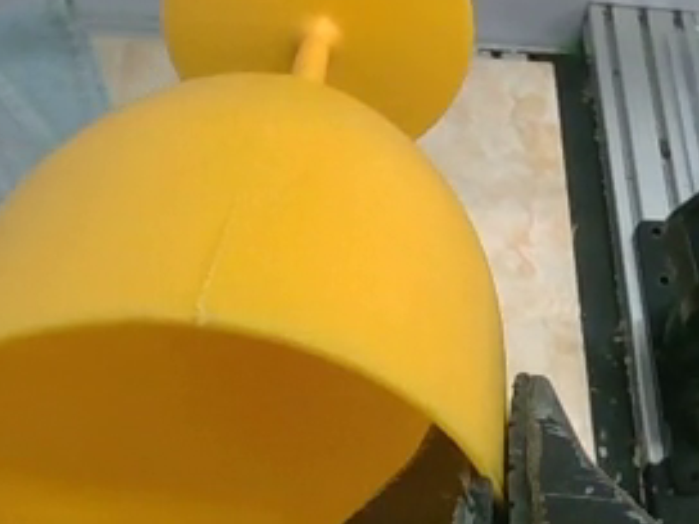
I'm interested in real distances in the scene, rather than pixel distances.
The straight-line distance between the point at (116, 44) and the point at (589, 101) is 36.0 cm.
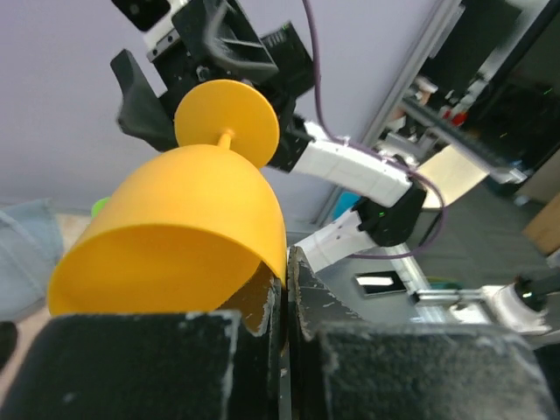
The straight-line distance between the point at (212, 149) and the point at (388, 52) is 71.2 cm.
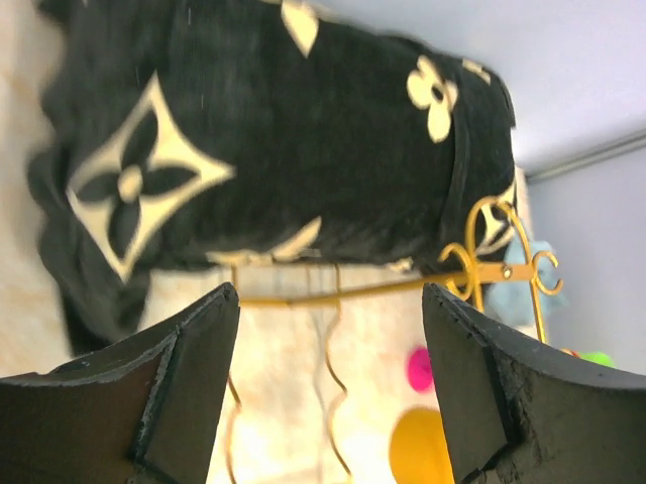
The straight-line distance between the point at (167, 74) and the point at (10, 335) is 28.6 cm.
